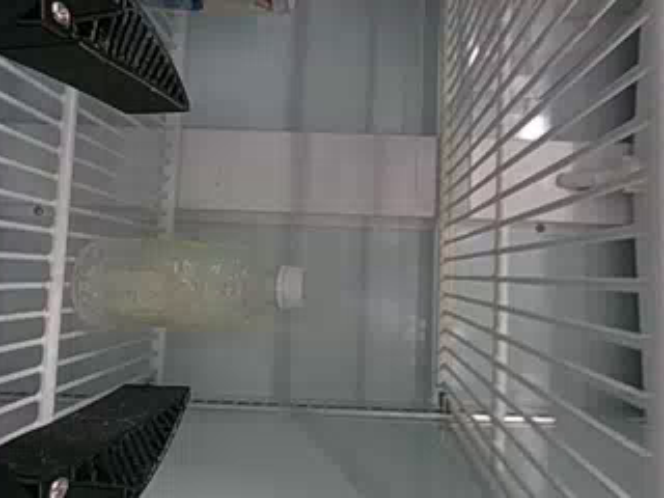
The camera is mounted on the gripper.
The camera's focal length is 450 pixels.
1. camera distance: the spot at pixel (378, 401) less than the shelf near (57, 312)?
No.
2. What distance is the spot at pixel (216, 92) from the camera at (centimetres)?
48.2
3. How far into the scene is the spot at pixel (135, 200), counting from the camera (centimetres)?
46.5
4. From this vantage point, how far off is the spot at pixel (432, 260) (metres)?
0.463
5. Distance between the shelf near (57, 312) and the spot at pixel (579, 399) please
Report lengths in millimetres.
464
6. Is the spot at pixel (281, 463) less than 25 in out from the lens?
Yes.
